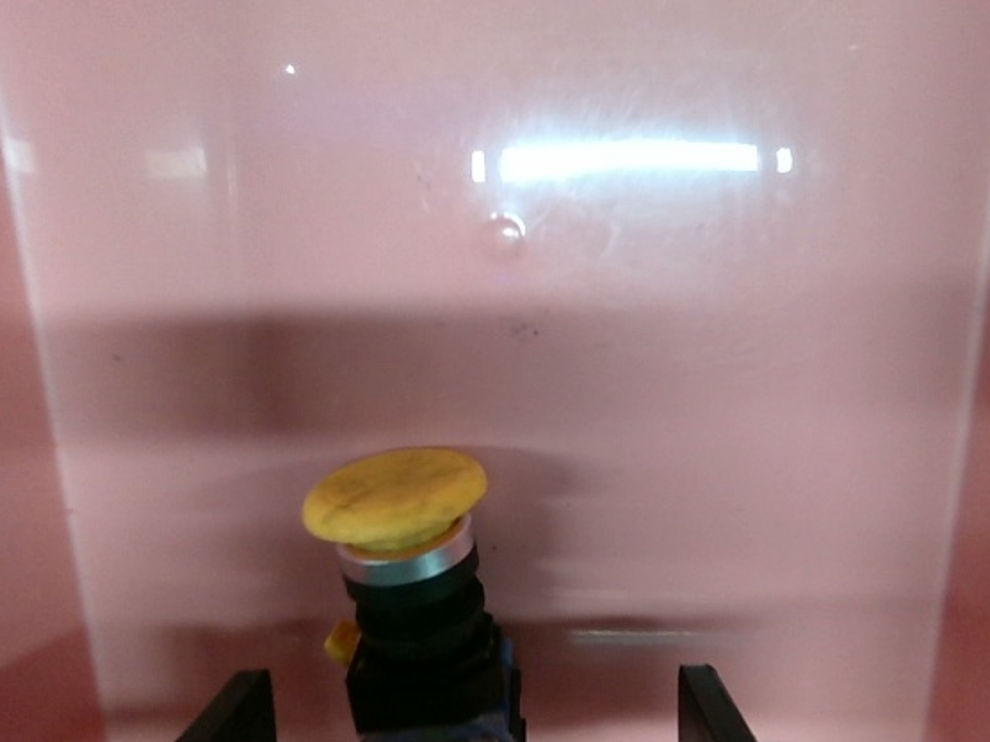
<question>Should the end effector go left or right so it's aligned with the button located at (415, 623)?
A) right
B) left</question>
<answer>B)</answer>
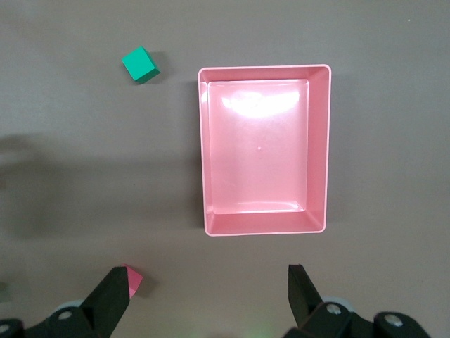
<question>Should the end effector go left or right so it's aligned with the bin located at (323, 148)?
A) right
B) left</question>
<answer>A)</answer>
